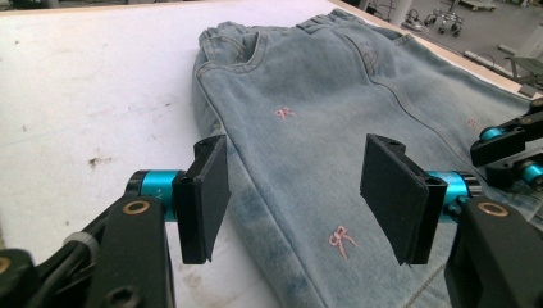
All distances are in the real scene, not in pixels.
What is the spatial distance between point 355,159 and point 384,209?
0.133 metres

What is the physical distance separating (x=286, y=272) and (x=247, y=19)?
0.365 m

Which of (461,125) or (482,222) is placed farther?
(461,125)

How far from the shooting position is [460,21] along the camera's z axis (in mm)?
3038

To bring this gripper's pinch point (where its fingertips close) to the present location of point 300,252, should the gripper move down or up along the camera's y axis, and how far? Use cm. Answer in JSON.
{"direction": "down", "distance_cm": 4.3}

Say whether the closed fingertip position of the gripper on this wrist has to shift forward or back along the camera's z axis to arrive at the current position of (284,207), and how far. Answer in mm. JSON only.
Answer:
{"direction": "forward", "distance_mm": 58}

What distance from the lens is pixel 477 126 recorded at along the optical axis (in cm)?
28.5

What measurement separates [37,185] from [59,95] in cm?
9.1

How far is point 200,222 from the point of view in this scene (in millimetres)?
78

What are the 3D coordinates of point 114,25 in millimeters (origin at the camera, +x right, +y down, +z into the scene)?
(-179, -147, 315)

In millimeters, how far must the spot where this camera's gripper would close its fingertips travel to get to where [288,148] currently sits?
97

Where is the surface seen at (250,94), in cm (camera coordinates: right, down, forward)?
(-1.7, -4.8, 22.3)

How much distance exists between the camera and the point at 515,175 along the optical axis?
20.7 cm

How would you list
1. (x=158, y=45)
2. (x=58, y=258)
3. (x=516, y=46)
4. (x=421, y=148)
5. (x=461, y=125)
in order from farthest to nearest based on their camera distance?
(x=516, y=46) → (x=158, y=45) → (x=461, y=125) → (x=421, y=148) → (x=58, y=258)

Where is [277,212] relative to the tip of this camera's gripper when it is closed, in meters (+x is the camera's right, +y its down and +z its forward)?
(-0.007, 0.025, 0.042)

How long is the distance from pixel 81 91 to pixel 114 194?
0.113m

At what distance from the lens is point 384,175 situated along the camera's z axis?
0.304 feet

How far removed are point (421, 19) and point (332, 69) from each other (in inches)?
133.75

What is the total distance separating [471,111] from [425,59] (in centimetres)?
9.6

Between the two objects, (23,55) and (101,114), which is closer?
(101,114)

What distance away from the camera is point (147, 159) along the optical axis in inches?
7.29

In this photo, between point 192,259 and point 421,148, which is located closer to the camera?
point 192,259

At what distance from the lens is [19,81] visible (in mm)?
218

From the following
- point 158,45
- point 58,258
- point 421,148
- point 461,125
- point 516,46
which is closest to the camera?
point 58,258

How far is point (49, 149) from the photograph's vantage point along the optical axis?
6.95 inches

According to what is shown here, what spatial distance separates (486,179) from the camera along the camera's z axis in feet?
0.747

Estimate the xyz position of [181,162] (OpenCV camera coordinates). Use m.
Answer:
(-0.061, 0.006, 0.188)
